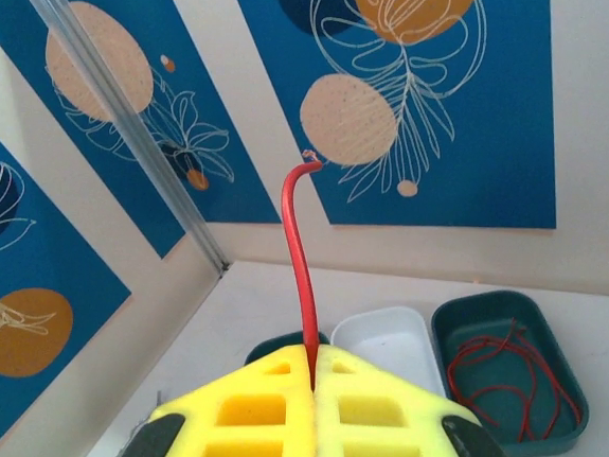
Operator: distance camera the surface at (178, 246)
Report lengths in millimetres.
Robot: 1064 millimetres
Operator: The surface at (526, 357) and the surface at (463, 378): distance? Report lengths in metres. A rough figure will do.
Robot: 0.10 metres
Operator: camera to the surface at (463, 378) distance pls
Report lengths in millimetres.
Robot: 656 millimetres
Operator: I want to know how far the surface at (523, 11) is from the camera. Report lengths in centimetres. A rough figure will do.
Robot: 48 centimetres
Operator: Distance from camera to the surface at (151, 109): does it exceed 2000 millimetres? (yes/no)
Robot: no
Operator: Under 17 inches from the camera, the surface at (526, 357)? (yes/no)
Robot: no
